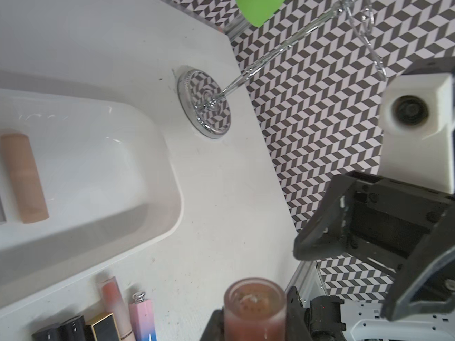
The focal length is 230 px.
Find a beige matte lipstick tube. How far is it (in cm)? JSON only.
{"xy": [14, 142], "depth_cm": 23.8}
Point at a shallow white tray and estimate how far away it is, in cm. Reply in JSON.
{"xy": [109, 182], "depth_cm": 32.0}
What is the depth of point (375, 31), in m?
0.601
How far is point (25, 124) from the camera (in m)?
0.248
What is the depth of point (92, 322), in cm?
24.9
